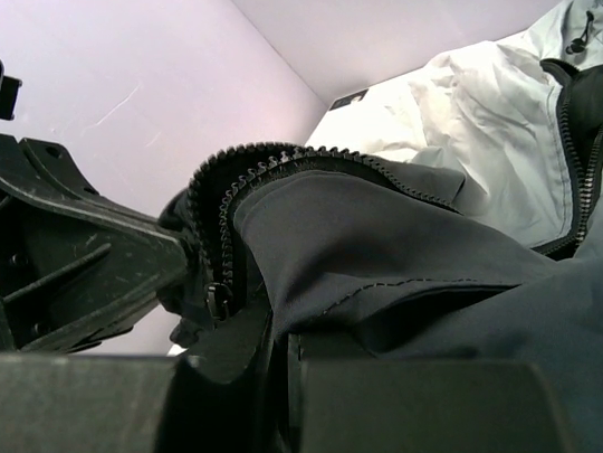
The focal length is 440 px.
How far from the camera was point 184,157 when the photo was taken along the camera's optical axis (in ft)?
2.713

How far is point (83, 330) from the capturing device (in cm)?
16.3

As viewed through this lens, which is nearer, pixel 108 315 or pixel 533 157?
pixel 108 315

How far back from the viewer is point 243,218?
5.33 inches

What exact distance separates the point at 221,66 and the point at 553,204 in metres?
0.713

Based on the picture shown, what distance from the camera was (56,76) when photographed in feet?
2.331

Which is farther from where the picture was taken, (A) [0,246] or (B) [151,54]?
(B) [151,54]

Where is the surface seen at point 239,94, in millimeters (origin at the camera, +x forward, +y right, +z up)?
(887, -125, 266)

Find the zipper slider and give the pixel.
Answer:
(217, 300)

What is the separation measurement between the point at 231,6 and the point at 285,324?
0.916 metres

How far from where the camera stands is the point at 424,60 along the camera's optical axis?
2.455ft

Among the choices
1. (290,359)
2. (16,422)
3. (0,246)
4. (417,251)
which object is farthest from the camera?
(0,246)

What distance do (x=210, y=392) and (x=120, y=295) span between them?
13.1cm

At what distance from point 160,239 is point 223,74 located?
2.568 ft

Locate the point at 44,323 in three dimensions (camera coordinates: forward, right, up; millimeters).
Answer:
(173, -102, -39)

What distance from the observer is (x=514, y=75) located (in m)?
0.352

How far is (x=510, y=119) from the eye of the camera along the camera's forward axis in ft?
1.153

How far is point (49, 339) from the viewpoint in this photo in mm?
165
